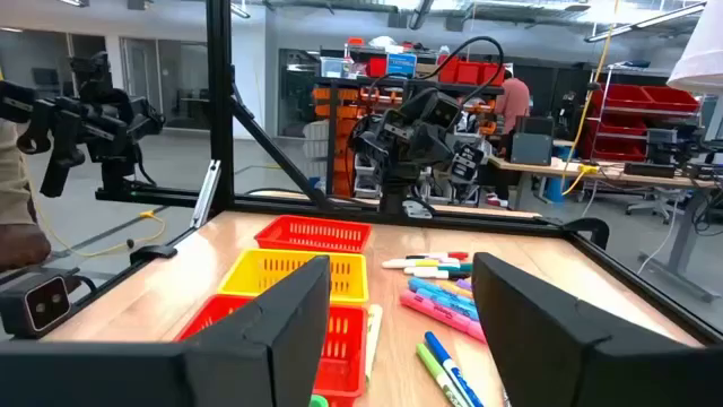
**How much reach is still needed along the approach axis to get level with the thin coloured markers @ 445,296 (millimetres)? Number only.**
292

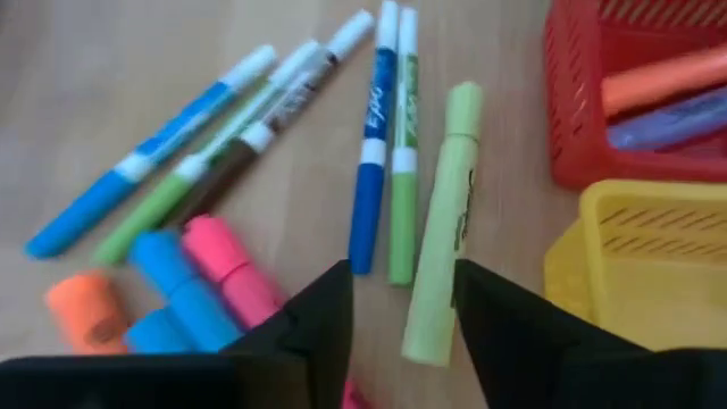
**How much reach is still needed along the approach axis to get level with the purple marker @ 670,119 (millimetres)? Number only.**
67

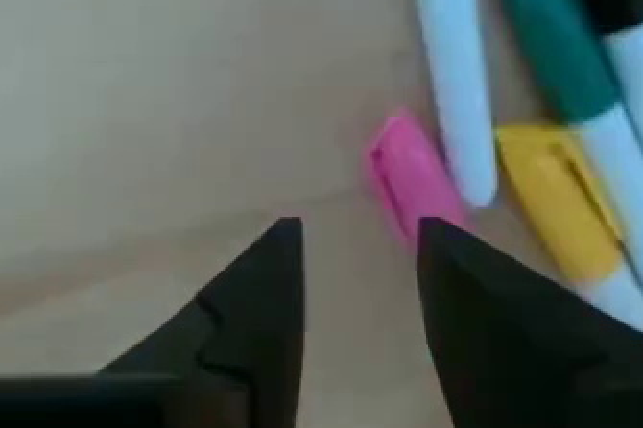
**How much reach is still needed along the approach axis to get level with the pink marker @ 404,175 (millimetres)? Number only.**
35

